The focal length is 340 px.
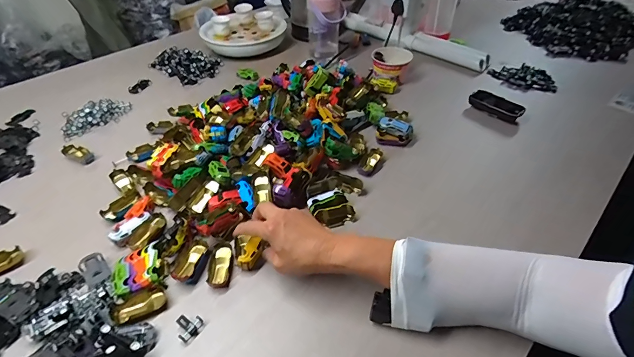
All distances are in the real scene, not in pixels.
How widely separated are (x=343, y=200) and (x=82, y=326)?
38.2 centimetres

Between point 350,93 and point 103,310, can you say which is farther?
point 350,93

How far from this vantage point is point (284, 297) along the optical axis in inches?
18.03

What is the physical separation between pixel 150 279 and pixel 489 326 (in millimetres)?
422

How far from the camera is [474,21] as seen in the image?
94.8 cm

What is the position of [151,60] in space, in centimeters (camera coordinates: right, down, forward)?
(-46.9, -33.5, 96.1)

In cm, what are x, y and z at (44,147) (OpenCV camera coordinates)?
(-55.9, -6.3, 69.5)

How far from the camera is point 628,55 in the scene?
2.553 feet

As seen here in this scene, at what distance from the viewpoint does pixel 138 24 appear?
2127 millimetres

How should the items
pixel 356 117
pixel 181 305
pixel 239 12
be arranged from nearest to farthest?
pixel 181 305 → pixel 356 117 → pixel 239 12

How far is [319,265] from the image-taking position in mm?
405

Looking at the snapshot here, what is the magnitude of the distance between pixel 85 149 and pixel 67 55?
1.667 metres

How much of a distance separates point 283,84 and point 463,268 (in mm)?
523

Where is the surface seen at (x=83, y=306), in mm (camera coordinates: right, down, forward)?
(-293, 161, 426)

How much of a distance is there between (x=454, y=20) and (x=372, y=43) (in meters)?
0.233

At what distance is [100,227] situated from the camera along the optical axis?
538 mm

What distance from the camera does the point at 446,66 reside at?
0.855 metres

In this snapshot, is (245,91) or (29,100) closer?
(245,91)

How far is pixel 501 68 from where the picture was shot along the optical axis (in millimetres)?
810

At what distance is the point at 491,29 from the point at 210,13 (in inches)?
44.32

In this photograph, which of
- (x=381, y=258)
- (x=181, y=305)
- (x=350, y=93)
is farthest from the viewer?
(x=350, y=93)

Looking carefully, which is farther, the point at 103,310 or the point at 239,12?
the point at 239,12

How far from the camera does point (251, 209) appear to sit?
529 millimetres
